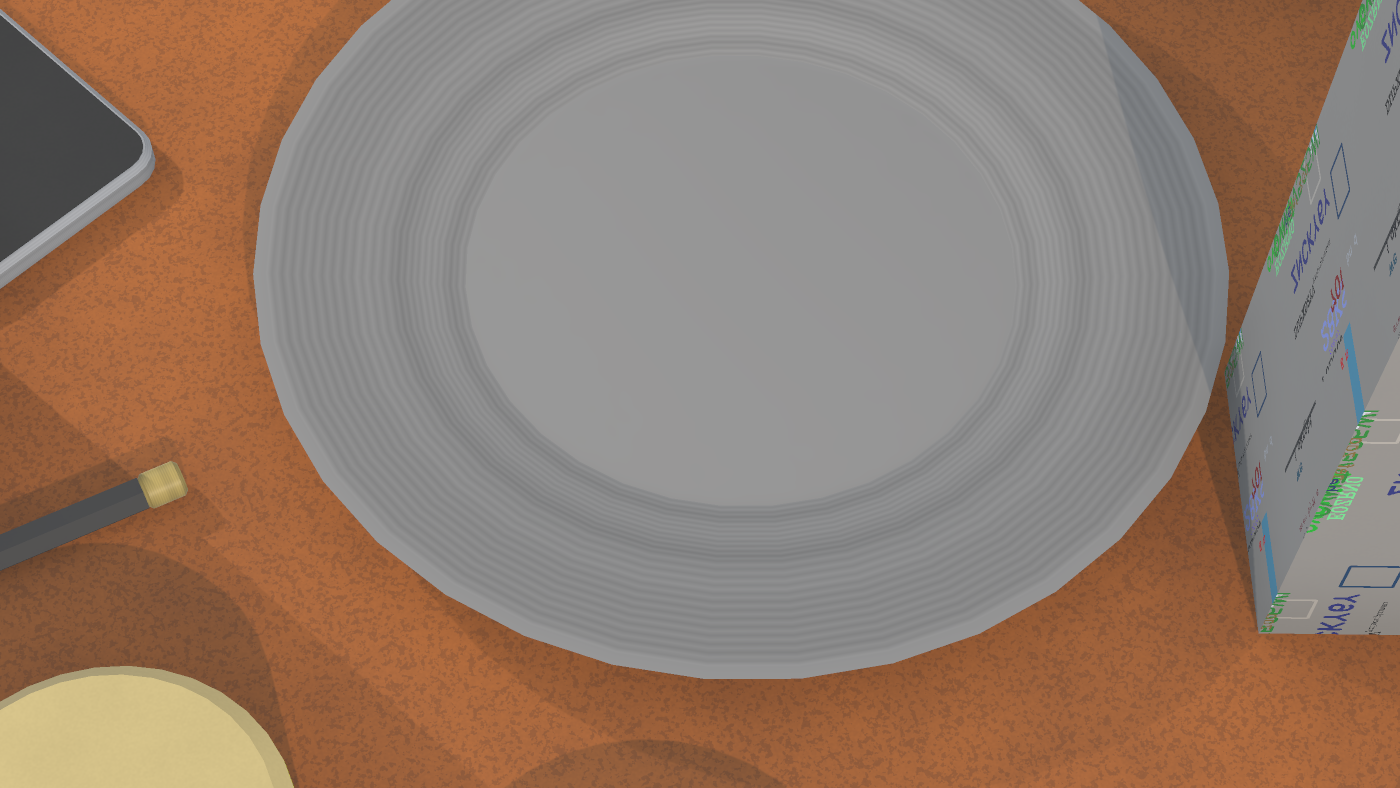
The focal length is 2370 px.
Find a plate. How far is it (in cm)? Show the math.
Location: (742, 314)
Opposite edges: (260, 339), (1224, 339)
Size in pixels = 1224 − 260 = 964 px
Actual size ≈ 23.9 cm
Depth = focal length × actual size ÷ size in pixels = 2370 × 23.9 ÷ 964 = 58.8 cm
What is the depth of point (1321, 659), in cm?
56.3
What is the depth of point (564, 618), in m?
0.549
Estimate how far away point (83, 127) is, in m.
0.633
